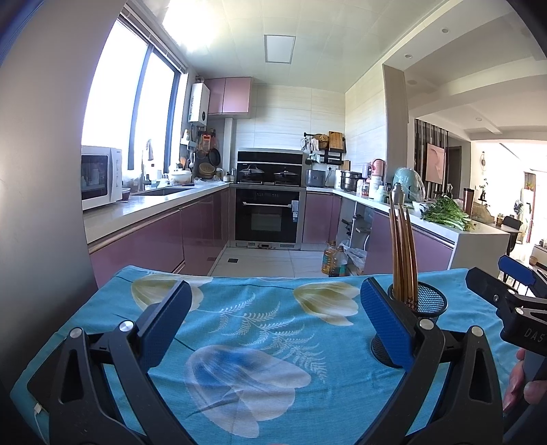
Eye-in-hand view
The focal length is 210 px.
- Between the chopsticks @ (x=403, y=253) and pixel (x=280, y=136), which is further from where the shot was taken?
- pixel (x=280, y=136)
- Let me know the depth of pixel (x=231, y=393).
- 17.0 cm
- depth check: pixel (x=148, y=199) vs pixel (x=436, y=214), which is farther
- pixel (x=148, y=199)
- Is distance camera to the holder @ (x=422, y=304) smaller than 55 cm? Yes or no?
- yes
